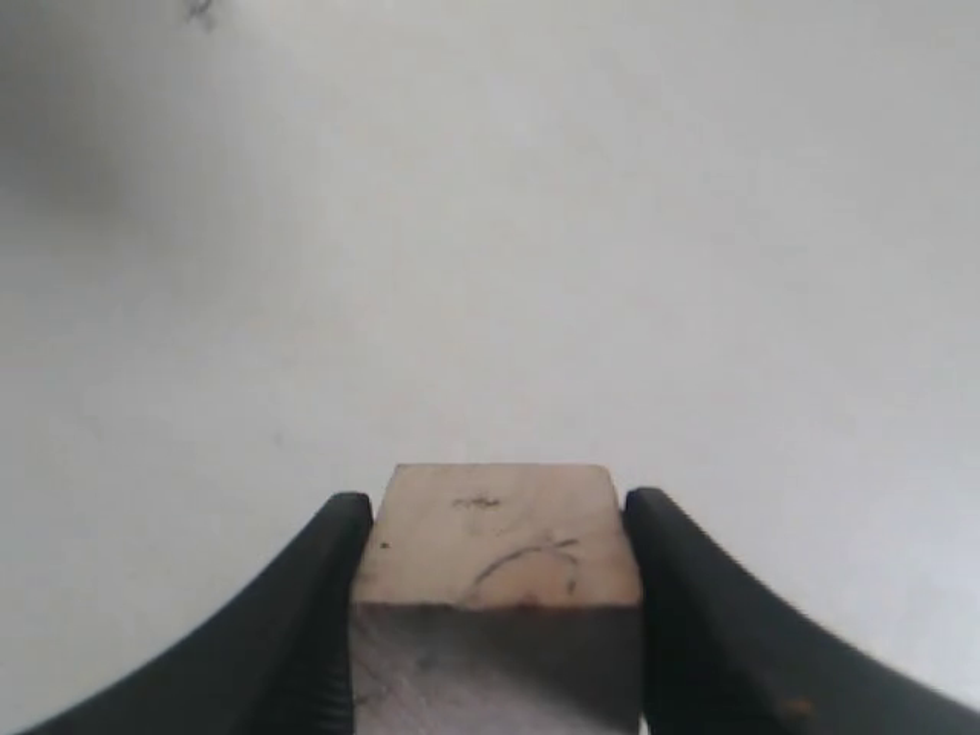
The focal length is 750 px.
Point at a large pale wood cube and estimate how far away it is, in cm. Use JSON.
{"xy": [495, 604], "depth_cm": 8.4}
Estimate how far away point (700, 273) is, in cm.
20.3
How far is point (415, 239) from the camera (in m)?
0.195
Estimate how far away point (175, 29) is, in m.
0.179
